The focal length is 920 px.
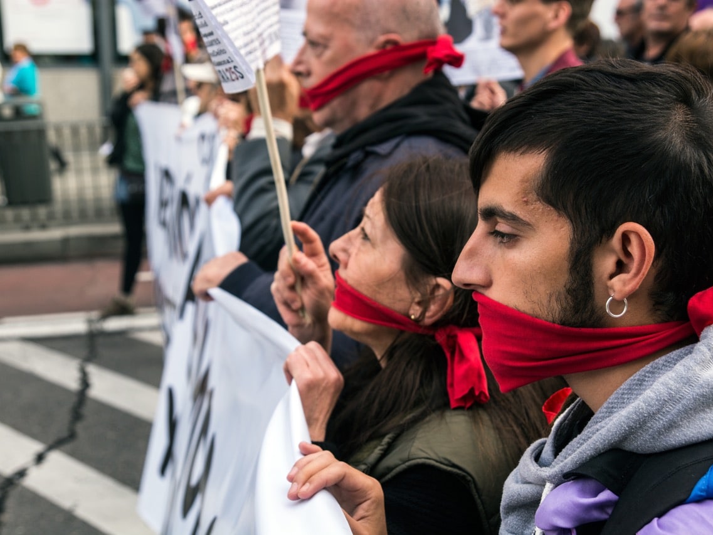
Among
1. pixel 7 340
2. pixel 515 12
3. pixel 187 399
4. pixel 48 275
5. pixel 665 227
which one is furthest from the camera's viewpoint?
pixel 48 275

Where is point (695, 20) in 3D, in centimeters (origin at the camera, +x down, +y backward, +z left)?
(-161, -596, -220)

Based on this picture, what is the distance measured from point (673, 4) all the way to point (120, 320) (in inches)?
189

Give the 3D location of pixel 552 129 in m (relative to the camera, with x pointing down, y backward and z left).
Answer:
(-0.20, -1.33, -0.28)

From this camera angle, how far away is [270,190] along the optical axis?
339cm

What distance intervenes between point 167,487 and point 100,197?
9.21 metres

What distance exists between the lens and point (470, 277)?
144cm

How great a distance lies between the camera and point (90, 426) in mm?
5336

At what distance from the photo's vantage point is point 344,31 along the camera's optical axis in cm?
312

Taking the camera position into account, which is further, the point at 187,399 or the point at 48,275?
the point at 48,275

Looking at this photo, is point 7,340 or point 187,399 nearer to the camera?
point 187,399

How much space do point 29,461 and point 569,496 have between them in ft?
13.8

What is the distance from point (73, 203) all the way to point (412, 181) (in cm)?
1025

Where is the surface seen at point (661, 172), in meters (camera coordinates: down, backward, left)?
(-0.13, -1.25, -0.42)

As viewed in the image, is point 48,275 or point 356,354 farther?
point 48,275

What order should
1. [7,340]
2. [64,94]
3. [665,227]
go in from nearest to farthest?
[665,227]
[7,340]
[64,94]

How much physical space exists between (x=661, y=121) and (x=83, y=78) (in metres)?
17.2

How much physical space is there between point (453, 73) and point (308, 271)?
99.5 inches

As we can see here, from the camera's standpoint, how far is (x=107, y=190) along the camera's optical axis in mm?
11923

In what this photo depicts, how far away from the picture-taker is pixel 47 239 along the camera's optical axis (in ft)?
34.1

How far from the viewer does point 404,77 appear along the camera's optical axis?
3.16 metres

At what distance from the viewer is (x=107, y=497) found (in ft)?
14.7

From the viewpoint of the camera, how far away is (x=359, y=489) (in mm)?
1657
